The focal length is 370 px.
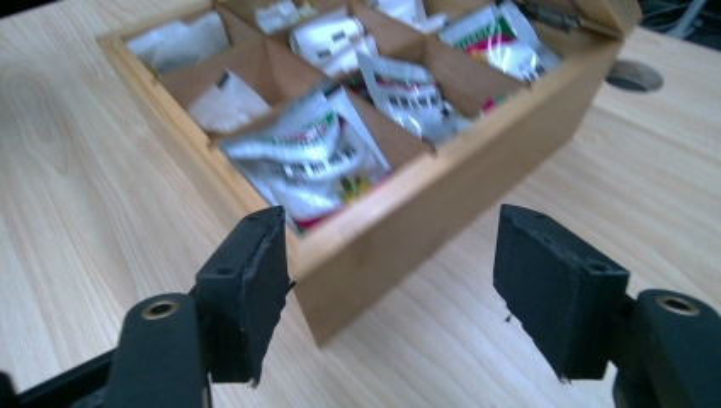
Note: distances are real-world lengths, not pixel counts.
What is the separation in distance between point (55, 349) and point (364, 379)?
0.520 feet

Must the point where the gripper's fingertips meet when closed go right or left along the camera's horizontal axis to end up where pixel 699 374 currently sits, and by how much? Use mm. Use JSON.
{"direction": "right", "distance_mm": 36}

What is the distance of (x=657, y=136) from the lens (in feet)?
0.863

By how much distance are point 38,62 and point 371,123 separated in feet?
1.270

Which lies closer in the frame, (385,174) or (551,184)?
(385,174)

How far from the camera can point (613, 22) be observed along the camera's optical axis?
0.204 m

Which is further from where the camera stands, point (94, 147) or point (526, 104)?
point (94, 147)

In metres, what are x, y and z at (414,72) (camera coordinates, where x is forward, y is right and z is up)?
(0.214, 0.032, 0.077)

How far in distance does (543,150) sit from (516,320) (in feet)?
0.364

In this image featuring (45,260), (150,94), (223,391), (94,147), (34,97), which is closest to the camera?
(223,391)

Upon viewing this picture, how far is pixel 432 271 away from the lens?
0.205 m

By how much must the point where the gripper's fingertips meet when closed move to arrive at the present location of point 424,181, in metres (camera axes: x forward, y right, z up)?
(0.037, 0.017, 0.018)

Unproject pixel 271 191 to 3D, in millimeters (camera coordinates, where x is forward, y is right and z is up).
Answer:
(162, -38, 6)

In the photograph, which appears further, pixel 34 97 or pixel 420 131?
pixel 34 97

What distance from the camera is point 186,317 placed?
2.45 inches

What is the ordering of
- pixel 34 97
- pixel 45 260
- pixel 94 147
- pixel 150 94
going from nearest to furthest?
pixel 150 94 → pixel 45 260 → pixel 94 147 → pixel 34 97

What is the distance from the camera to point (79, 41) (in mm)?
385

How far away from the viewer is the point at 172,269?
8.37 inches

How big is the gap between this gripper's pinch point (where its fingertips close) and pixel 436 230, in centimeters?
8.3

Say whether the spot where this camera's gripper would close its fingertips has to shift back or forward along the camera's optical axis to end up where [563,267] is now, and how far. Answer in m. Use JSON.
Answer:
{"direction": "back", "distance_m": 0.041}

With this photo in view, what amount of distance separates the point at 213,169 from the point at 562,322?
0.138 metres

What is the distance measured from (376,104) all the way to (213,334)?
0.144m

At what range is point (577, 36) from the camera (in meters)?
0.216

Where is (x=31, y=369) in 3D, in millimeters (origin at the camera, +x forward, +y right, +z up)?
(181, -162, -81)

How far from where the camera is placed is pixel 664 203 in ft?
0.744

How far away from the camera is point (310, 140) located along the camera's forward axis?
175 millimetres

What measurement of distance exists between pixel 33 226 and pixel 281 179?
19.2 centimetres
